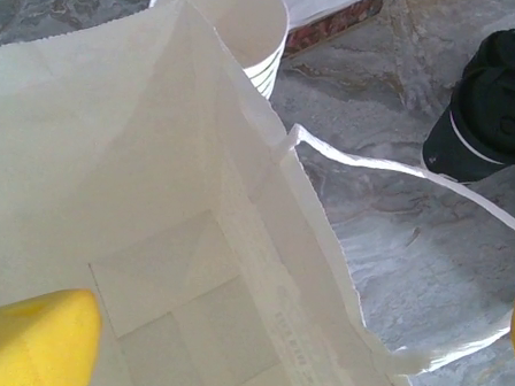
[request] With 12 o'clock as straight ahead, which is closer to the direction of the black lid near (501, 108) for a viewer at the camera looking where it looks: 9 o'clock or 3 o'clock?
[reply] 3 o'clock
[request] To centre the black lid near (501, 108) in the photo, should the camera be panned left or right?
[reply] right
